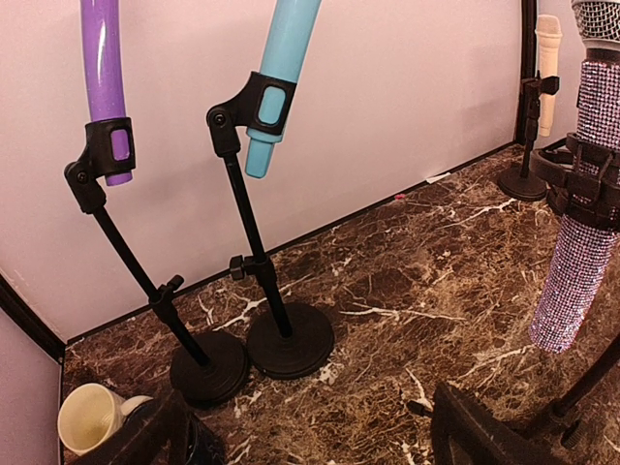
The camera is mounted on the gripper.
Operator: By how much, and which way, is the cream mug at column 93, row 412 off to the side of the gripper, in centimetres?
Robot: Left: 25.7 cm.
Operator: Along the hand's own axes, what displacement gets it to the glittery microphone at column 588, row 236, in centimetres?
Robot: Right: 15.4 cm; up: 3.1 cm; forward: 6.1 cm.
Operator: remaining end effector advance to the cream mug at column 93, row 412, in centimetres?
Robot: 13.1 cm.
Operator: Homework: in the wrist camera image, how far above or below the gripper axis is the cream mug at column 93, row 412, in centimetres?
Robot: Down: 23.7 cm.
Operator: Does the tripod stand at column 209, row 367 lie left or right of the jaws?
Robot: Left.
